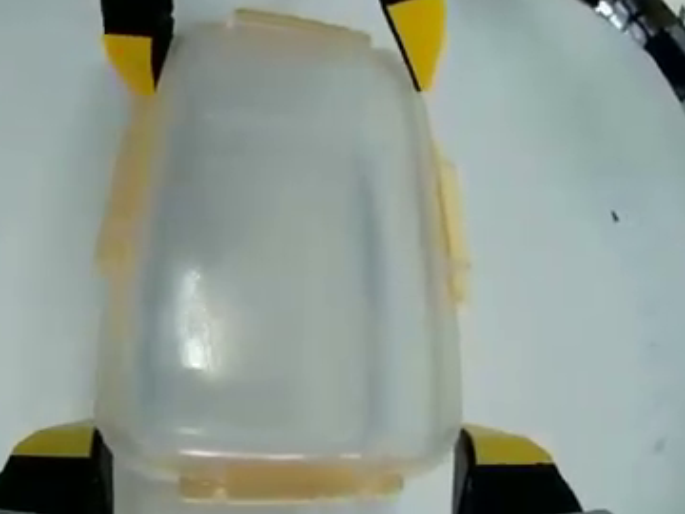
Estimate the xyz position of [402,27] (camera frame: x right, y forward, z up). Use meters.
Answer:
(0.023, 0.121, 0.078)

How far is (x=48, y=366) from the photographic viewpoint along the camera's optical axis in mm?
136

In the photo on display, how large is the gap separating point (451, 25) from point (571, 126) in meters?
0.152

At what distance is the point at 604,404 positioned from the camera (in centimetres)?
23.6

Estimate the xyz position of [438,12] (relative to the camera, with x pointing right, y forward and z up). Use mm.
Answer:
(36, 116, 81)

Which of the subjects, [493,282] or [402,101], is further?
[493,282]

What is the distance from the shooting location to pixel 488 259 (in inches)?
9.28

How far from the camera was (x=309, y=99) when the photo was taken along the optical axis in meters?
0.167

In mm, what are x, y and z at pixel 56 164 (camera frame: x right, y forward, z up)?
(-147, 167, 49)

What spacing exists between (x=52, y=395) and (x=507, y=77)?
410 mm

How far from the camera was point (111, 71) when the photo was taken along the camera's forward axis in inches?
7.74

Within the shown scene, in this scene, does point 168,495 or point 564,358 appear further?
point 564,358

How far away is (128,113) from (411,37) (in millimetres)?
158

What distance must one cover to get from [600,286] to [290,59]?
27.6 centimetres

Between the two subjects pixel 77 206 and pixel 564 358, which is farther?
pixel 564 358

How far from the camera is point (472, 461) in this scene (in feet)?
0.293

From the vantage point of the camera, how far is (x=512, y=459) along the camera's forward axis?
0.286ft

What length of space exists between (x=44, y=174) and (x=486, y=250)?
0.255 m

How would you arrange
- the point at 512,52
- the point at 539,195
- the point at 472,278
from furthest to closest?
the point at 512,52 > the point at 539,195 > the point at 472,278

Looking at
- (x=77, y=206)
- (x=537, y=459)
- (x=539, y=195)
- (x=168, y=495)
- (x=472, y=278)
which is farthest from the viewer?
(x=539, y=195)

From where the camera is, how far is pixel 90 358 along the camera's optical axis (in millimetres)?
144

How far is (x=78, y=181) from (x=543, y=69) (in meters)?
0.441

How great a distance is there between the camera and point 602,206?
0.312 m
